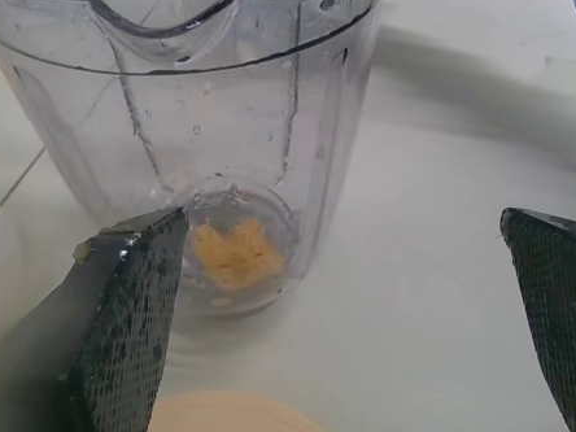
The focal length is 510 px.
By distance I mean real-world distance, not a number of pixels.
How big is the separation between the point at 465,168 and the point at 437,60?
12.3 cm

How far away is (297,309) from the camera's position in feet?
0.828

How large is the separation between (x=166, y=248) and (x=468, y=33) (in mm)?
411

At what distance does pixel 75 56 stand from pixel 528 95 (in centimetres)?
34.7

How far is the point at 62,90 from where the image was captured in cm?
12.4

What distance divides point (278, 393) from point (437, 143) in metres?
0.193

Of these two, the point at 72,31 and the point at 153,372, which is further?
the point at 72,31

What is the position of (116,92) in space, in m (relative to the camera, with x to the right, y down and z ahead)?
(-0.041, -0.029, 0.119)

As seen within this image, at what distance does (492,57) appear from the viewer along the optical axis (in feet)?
1.314

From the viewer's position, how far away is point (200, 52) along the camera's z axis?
0.356ft

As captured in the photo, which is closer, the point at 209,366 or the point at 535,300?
the point at 535,300

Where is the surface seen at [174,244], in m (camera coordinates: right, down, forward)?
(-0.021, 0.005, 0.095)

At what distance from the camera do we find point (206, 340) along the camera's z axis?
243mm

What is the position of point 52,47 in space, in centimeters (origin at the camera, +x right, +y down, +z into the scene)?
(-5.3, -3.8, 11.2)

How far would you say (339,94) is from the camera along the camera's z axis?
15.4 cm

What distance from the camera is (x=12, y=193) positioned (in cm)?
30.1

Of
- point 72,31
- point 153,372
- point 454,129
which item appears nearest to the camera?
point 153,372

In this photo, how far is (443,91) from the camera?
36.9 centimetres

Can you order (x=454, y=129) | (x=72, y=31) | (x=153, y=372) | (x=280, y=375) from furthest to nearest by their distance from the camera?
(x=454, y=129)
(x=280, y=375)
(x=72, y=31)
(x=153, y=372)

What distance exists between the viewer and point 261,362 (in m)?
0.235

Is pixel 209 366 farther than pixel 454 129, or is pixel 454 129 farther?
pixel 454 129

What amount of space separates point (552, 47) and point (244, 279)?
0.354 m
